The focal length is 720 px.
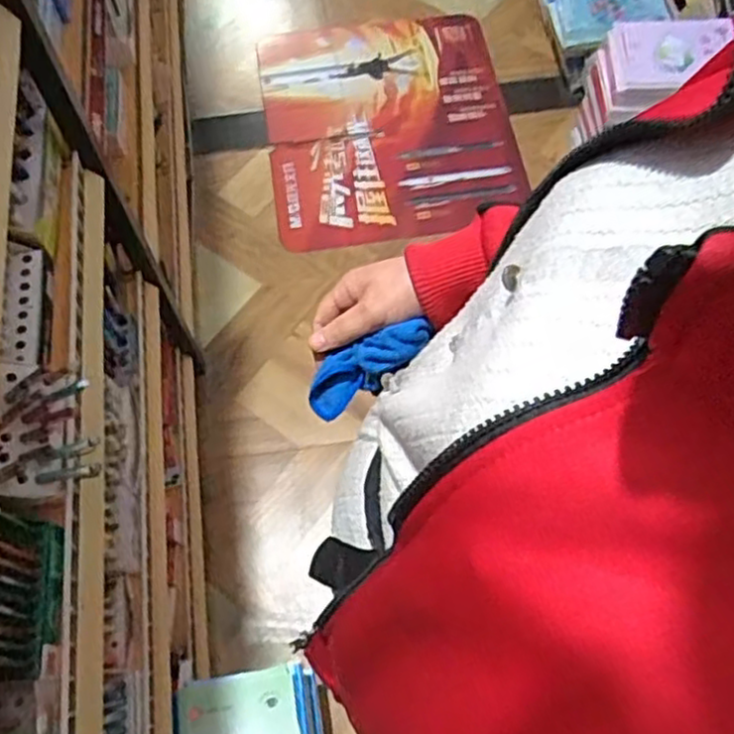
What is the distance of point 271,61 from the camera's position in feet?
5.934

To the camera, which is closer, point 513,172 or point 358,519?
point 358,519

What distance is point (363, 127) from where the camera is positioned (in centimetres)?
172.0

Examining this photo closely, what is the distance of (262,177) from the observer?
65.69 inches

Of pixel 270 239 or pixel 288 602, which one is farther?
pixel 270 239

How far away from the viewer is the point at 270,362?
1489 mm

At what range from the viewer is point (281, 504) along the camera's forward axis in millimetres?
1363

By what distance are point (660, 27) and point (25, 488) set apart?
1398 millimetres

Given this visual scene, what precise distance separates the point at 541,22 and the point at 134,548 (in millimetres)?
1586

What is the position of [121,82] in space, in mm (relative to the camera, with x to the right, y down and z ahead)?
(-431, -499, 1261)

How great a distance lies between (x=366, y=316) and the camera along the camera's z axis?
0.522 meters

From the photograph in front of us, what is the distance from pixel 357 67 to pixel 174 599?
1326 millimetres

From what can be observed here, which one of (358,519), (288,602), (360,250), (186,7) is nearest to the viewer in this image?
(358,519)

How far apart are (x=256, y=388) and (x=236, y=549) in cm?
32.4

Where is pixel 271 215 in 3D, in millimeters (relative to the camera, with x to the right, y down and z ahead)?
(-219, -346, 1645)

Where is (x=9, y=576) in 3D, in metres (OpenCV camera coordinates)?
(-0.303, 0.178, 0.608)

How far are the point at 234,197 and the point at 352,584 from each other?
4.447ft

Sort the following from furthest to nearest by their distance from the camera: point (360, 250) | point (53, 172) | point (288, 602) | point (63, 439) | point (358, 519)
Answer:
point (360, 250) > point (288, 602) > point (53, 172) > point (63, 439) > point (358, 519)

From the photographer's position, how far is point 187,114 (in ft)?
5.579

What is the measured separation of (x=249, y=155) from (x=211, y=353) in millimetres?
505

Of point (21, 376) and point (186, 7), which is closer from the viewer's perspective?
point (21, 376)

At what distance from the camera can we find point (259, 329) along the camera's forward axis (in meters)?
1.513

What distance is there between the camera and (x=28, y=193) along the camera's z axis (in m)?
0.810
